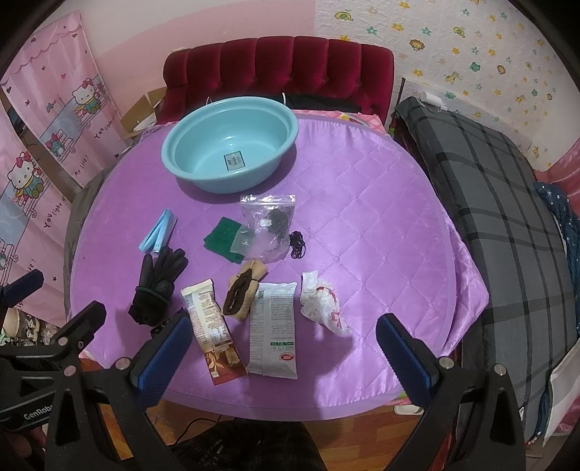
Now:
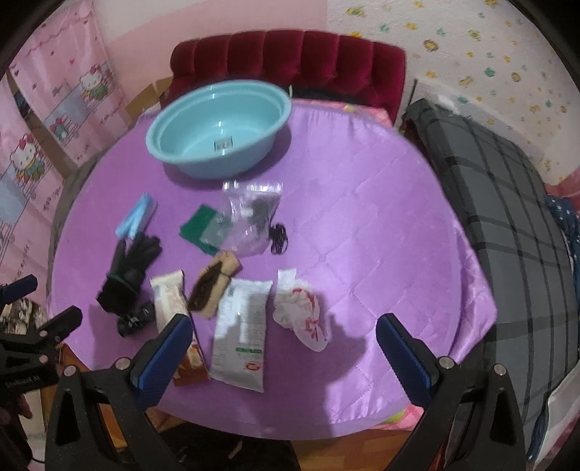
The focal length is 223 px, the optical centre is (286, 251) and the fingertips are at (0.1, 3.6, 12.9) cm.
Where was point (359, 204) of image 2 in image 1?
[363, 208]
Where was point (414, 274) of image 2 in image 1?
[414, 267]
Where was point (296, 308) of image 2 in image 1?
[321, 303]
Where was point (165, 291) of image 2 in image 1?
[198, 299]
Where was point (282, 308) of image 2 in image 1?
[309, 304]
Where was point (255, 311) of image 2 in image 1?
[284, 309]
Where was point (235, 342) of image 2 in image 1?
[269, 338]
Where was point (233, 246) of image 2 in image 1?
[259, 254]
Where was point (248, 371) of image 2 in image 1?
[283, 361]
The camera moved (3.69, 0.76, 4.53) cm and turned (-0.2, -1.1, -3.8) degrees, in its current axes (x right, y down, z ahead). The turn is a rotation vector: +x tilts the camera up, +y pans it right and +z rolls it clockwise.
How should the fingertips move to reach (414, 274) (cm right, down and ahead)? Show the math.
Match in image 1: (414, 267)
Lens distortion: too large to triangulate
Depth ≈ 28.9 cm
Right of the camera ≈ 18.8 cm
Down from the camera ≈ 3.5 cm
Offset = (right, down, depth) - fingertips = (18.8, 3.5, 28.9) - (0.1, 3.6, 12.9) = (18.7, -0.1, 16.0) cm
Between the fingers? no
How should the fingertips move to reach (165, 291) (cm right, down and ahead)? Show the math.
Match in image 1: (198, 299)
Lens distortion: too large to triangulate
Depth ≈ 27.7 cm
Right of the camera ≈ -17.0 cm
Down from the camera ≈ 5.7 cm
Offset = (right, down, depth) - fingertips = (-17.0, 5.7, 27.7) - (0.1, 3.6, 12.9) = (-17.1, 2.1, 14.8) cm
Between the fingers? no
